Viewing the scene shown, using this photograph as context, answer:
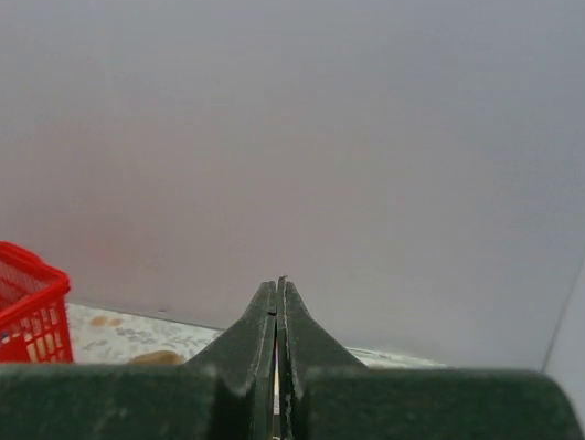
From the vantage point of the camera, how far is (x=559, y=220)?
67.8 centimetres

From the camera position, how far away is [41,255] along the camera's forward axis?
989 millimetres

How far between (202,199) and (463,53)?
0.496 m

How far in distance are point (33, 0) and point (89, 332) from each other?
0.639m

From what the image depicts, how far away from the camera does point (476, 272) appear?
2.467 ft

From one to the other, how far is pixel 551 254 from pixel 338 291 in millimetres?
366

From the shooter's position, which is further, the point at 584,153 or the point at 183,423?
the point at 584,153

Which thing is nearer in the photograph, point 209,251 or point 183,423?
point 183,423

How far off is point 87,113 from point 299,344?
0.832 meters

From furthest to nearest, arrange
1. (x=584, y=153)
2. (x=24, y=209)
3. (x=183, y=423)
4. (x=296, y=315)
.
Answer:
(x=24, y=209) → (x=584, y=153) → (x=296, y=315) → (x=183, y=423)

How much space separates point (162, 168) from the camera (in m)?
0.811

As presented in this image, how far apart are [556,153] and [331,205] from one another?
1.139 ft

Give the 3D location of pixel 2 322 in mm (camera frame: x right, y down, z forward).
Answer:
(-407, 143, 588)

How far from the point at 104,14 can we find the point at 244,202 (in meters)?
0.386

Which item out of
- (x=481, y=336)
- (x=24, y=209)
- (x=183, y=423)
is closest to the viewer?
(x=183, y=423)

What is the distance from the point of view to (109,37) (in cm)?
72.2

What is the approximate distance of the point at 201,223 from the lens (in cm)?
84.4

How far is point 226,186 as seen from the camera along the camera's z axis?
79.6 cm

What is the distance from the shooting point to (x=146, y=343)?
34.79 inches

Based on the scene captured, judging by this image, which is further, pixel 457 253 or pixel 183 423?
pixel 457 253

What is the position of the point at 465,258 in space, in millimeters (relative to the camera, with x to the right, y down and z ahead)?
(295, 65, 745)

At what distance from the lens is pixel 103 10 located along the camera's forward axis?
0.703m

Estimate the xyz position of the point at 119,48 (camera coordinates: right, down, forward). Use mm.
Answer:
(-290, -288, 726)
